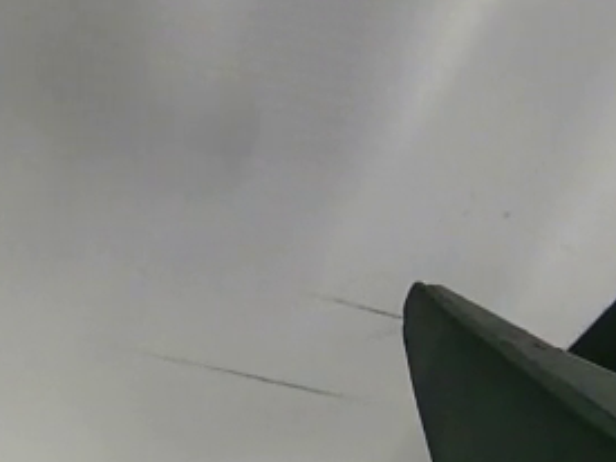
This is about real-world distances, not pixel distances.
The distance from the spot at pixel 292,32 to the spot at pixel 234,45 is 1.1 cm.
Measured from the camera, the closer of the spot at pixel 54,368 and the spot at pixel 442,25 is the spot at pixel 442,25.
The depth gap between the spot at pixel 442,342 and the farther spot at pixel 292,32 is 2.2 cm.
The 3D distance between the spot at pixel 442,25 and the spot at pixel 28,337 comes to 14.5 cm.
